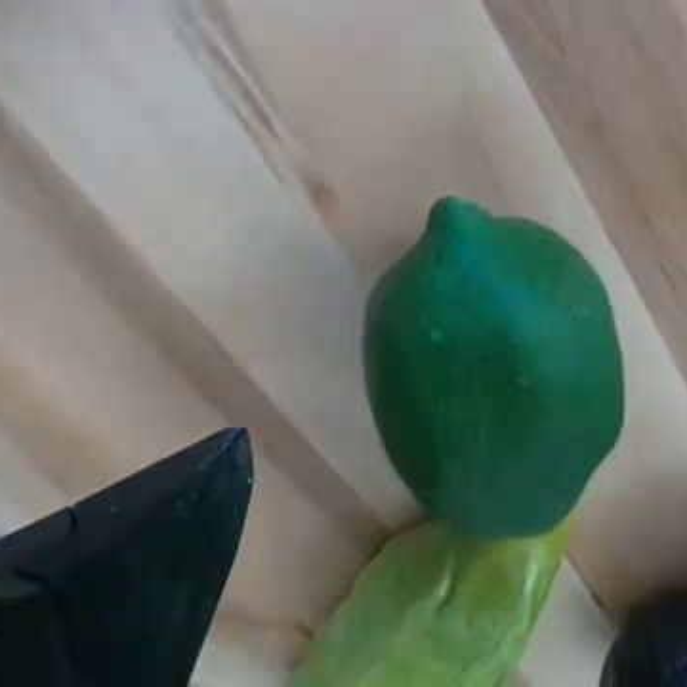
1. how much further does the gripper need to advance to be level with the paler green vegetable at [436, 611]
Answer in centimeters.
1.8 centimeters
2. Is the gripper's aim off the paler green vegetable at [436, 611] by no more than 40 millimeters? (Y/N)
N
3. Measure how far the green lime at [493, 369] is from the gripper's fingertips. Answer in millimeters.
16 millimeters
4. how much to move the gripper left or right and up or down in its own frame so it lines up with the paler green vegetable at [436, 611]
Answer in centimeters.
left 0.9 centimeters, down 5.4 centimeters
